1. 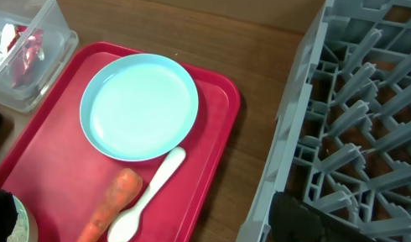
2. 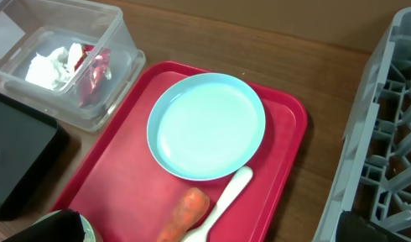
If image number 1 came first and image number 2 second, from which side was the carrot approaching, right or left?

left

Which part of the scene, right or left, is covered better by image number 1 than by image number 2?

right

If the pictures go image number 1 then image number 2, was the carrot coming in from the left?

yes

